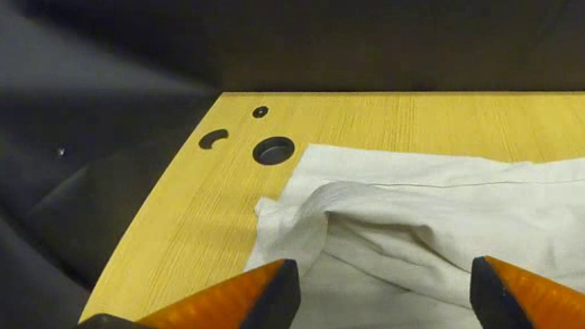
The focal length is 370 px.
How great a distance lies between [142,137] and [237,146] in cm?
25.1

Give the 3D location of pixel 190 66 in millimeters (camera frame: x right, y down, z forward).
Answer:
(-159, -156, 507)

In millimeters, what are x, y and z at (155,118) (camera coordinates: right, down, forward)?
(-247, -81, 604)

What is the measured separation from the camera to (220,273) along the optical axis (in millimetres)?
336

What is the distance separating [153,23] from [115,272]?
1.143 ft

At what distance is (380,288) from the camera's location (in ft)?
0.94

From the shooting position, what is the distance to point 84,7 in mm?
407

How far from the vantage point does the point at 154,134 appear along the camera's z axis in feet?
2.06

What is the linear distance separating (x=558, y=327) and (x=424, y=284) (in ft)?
0.68

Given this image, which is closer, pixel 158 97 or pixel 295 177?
pixel 295 177

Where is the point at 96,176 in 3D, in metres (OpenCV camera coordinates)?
(-0.387, 0.044, 0.630)

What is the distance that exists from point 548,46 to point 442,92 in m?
0.17

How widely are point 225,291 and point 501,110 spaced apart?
449 mm

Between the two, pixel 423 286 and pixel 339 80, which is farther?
pixel 339 80

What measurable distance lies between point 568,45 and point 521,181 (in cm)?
20.7

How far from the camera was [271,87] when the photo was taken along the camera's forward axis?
1.744 ft

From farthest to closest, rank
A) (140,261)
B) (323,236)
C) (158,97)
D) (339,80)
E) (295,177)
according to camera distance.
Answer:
1. (158,97)
2. (339,80)
3. (295,177)
4. (140,261)
5. (323,236)

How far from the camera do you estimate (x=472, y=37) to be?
0.35 meters

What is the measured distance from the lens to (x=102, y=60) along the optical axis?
49.7 cm

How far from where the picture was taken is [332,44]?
16.41 inches

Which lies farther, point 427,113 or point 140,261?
point 427,113

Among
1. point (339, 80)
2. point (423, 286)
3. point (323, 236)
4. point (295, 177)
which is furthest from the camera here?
point (339, 80)

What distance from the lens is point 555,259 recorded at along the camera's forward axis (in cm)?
24.7
